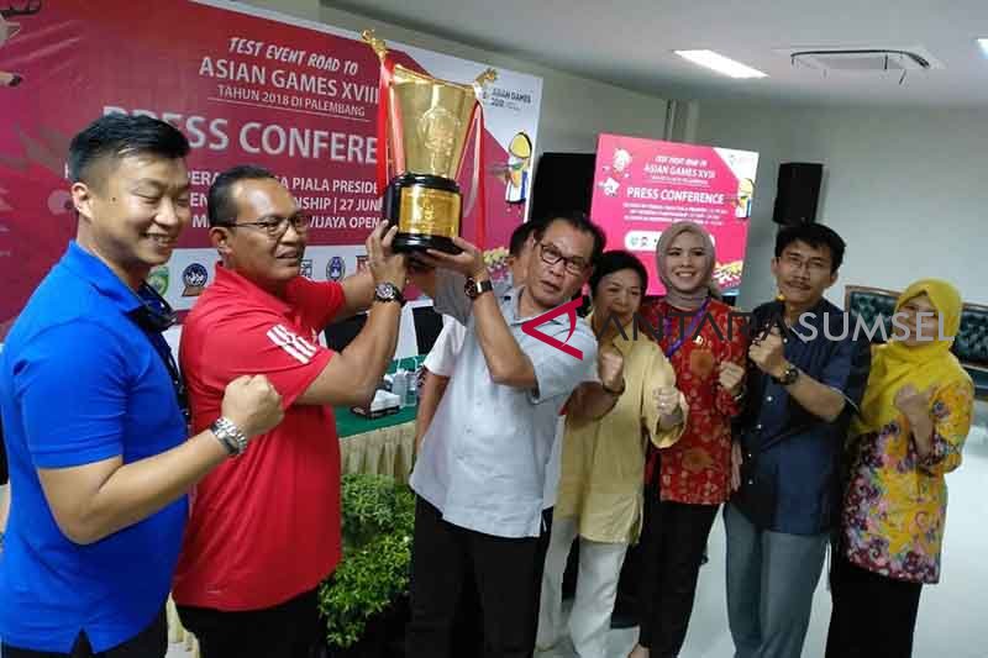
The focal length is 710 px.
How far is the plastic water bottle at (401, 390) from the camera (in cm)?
309.8
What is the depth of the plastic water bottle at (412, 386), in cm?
312.3
